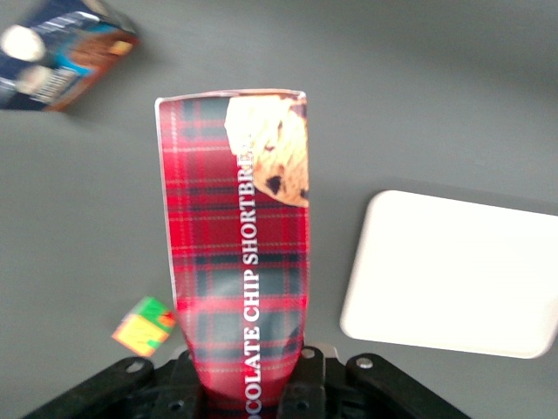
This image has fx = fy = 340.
A straight line from the surface at (328,99) to the surface at (255,103) would be 41.3 centimeters long.
The surface at (295,130) lies at roughly 9.5 centimeters from the camera.
Of the surface at (328,99) and the surface at (534,371), the more remote from the camera is the surface at (534,371).
The camera depth at the surface at (255,103) is 9.5 centimeters.
